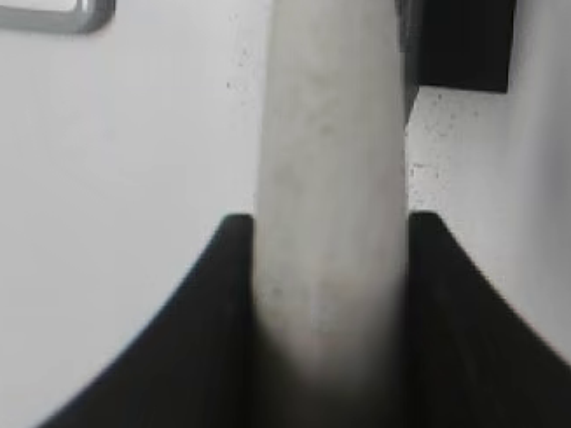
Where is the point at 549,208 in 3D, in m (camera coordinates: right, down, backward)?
(0.093, -0.002, -0.300)

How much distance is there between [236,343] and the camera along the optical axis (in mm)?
94

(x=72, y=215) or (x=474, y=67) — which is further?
(x=72, y=215)

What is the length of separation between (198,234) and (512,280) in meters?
0.117

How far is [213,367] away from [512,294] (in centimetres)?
24.4

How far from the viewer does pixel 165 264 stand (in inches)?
13.19

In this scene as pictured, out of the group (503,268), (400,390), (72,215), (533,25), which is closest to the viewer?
(400,390)

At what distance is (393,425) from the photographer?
0.320 ft

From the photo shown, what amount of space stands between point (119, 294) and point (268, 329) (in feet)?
0.826

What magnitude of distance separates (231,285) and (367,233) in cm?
1.7

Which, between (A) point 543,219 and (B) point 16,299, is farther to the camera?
(B) point 16,299

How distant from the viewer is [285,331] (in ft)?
0.318

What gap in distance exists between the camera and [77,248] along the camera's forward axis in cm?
34.0

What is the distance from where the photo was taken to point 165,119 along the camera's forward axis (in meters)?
0.318

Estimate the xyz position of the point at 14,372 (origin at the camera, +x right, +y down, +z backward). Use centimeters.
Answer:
(-10.6, 6.2, -36.0)

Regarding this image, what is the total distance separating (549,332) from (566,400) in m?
0.249

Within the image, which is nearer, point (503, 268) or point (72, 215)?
point (503, 268)

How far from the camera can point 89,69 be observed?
317mm

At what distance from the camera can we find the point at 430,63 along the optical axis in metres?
0.289

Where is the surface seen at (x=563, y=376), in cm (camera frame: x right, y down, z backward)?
(2.5, 1.5, -8.0)

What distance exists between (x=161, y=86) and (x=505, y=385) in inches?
9.95

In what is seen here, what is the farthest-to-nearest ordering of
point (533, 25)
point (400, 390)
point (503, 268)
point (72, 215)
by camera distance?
point (72, 215), point (503, 268), point (533, 25), point (400, 390)

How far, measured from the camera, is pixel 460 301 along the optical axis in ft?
0.308
